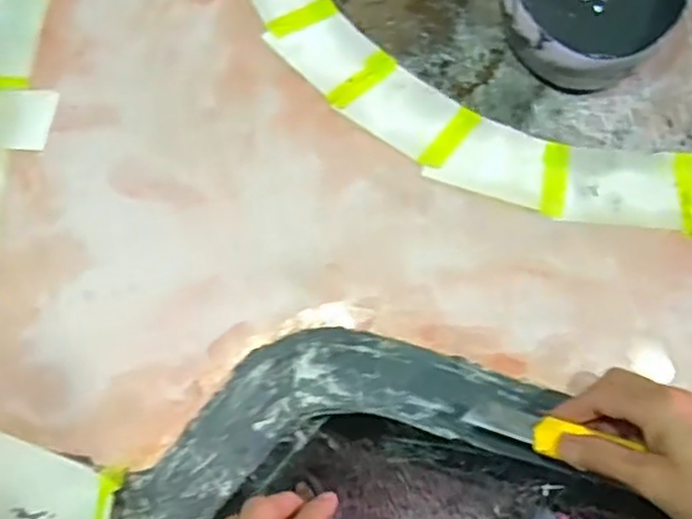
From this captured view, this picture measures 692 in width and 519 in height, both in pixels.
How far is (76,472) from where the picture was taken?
0.48m

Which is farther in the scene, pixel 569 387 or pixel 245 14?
pixel 245 14

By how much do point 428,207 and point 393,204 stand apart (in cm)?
2.5

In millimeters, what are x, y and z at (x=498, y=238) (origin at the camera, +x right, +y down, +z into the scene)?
(108, -15, 497)

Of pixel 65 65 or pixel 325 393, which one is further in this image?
pixel 65 65

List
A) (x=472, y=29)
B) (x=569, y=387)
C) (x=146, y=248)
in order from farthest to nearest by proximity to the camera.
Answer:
(x=472, y=29), (x=146, y=248), (x=569, y=387)

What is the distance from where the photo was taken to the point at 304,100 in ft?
1.75

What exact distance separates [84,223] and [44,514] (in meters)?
0.20

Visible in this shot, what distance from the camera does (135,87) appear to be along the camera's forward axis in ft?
1.80

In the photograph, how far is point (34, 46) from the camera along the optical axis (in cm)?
56.7

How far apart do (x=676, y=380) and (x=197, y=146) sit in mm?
379

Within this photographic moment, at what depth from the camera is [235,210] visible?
1.708 feet

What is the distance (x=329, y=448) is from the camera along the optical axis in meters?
1.32

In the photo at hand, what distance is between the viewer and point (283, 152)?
20.75 inches

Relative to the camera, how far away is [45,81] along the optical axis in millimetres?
557

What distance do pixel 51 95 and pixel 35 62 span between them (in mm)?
33

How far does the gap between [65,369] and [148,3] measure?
28.5 centimetres

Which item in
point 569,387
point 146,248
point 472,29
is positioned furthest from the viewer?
point 472,29

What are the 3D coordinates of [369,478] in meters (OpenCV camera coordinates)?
(0.044, 0.407, 1.316)

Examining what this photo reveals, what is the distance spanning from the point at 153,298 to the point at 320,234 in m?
0.13

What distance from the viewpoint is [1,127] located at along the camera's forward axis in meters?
0.55

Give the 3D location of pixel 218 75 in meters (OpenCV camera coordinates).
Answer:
(-0.095, -0.139, 0.545)

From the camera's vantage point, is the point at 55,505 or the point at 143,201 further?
the point at 143,201
